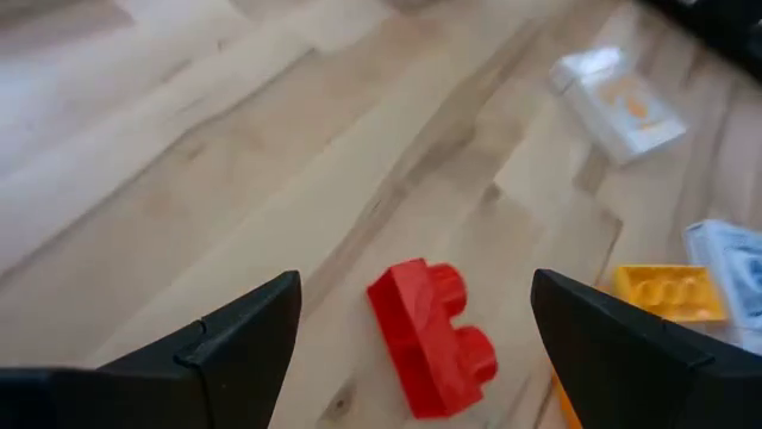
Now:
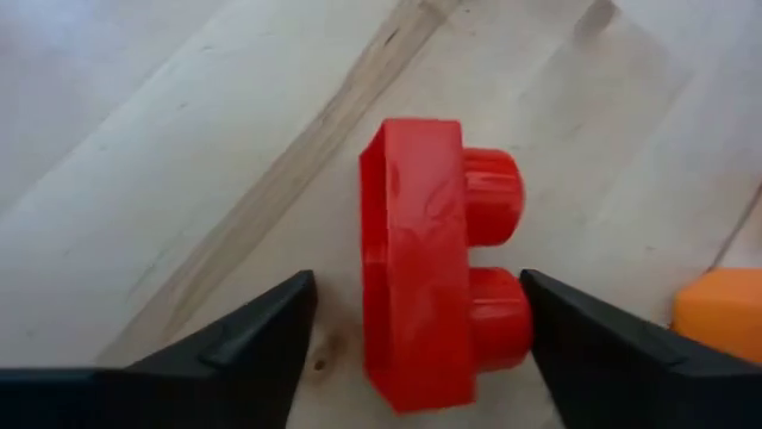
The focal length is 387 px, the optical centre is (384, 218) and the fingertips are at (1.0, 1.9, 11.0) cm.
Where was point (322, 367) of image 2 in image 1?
[341, 405]
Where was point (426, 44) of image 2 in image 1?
[397, 210]
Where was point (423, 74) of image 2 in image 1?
[396, 226]
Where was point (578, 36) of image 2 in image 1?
[481, 204]
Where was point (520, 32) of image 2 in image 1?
[450, 202]
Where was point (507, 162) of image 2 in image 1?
[451, 270]
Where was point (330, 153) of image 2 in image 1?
[341, 274]
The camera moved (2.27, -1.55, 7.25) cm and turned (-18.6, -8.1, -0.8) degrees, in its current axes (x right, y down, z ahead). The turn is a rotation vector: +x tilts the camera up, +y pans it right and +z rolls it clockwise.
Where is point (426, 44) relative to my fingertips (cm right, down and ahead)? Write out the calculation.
Match in image 1: (397, 210)
Lens distortion: small
Without the rotation = (397, 210) rotated by (18.6, 8.1, 0.8) degrees = (457, 78)
Parallax in y = 78 − 44 = 34 px
Pixels from centre = 78 − 218 = -140 px
Depth = (focal length × move down − pixels from centre × move ahead) ÷ parallax = (387 × (-1.55) − (-140) × 7.25) ÷ 34 = (-599.85 − (-1015)) ÷ 34 = 415.15 ÷ 34 = 12.2 cm
Right of the camera = (x − centre x) × depth ÷ focal length = (426 − 384) × 12.2 ÷ 387 = 1.3 cm
Down from the camera = (y − centre y) × depth ÷ focal length = (44 − 218) × 12.2 ÷ 387 = -5.5 cm
From the fingertips = (right, down, depth) − fingertips = (1.3, -5.5, 12.2) − (1.0, 1.9, 11.0) = (0.3, -7.4, 1.2) cm
If I closed now, would that point be between the fingertips? no
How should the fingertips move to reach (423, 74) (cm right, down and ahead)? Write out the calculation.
Match in image 1: (396, 226)
Lens distortion: small
Without the rotation = (396, 226) rotated by (18.6, 8.1, 0.8) degrees = (455, 96)
Parallax in x = 455 − 423 = 32 px
Pixels from centre = 455 − 384 = 71 px
Depth = (focal length × move right − pixels from centre × move ahead) ÷ parallax = (387 × 2.27 − 71 × 7.25) ÷ 32 = (878.49 − 514.75) ÷ 32 = 363.74 ÷ 32 = 11.4 cm
Right of the camera = (x − centre x) × depth ÷ focal length = (423 − 384) × 11.4 ÷ 387 = 1.1 cm
Down from the camera = (y − centre y) × depth ÷ focal length = (74 − 218) × 11.4 ÷ 387 = -4.2 cm
From the fingertips = (right, down, depth) − fingertips = (1.1, -4.2, 11.4) − (1.0, 1.9, 11.0) = (0.1, -6.1, 0.4) cm
If I closed now, would that point be between the fingertips? no
